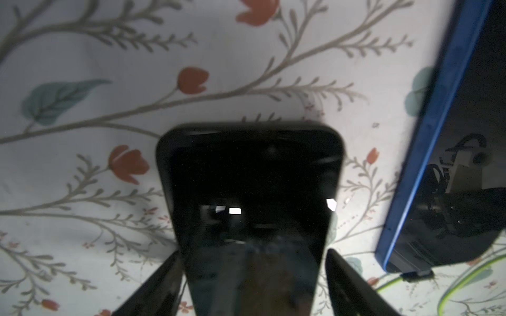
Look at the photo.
Q: how much up/down does the arm need to go, in the end effector's frame, to face the blue-edged phone straight on
Use cm. Round it. Tell me briefly.
A: Looks like 2 cm up.
Q: Determine the left-right offset of the blue-edged phone from the fingertips. Use cm. Round it. Tell me briefly.
A: 10 cm to the right.
